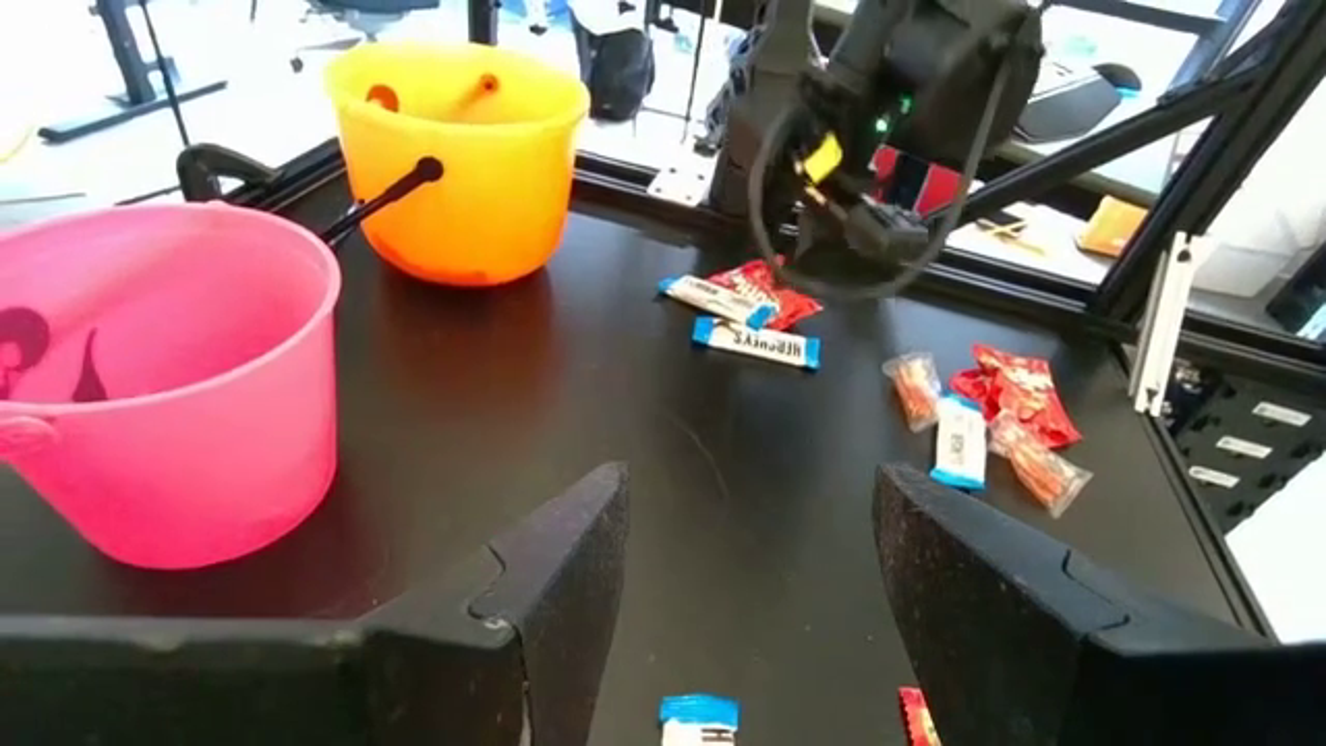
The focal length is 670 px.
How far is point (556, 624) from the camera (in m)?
0.068
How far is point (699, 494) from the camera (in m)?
0.388
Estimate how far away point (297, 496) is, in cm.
31.7
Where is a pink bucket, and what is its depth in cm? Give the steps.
Location: (168, 299)
Edges: (169, 206), (169, 566)
Size in pixels = 566 - 206 = 360 px
Real size ≈ 16.9 cm
Distance from the camera = focal length · real size / size in pixels = 670 · 16.9 / 360 = 31.5 cm
